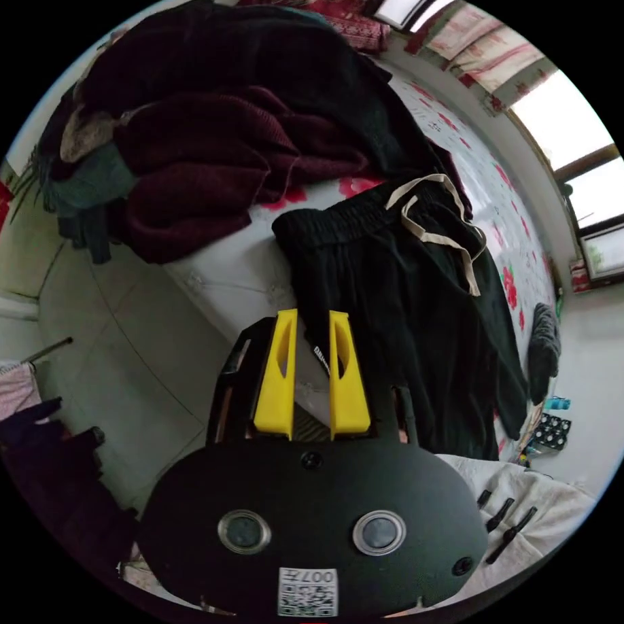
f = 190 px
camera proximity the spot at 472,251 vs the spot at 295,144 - The spot at 295,144
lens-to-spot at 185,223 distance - 20 cm
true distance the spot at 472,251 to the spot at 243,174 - 48 cm
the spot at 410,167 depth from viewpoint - 33 cm
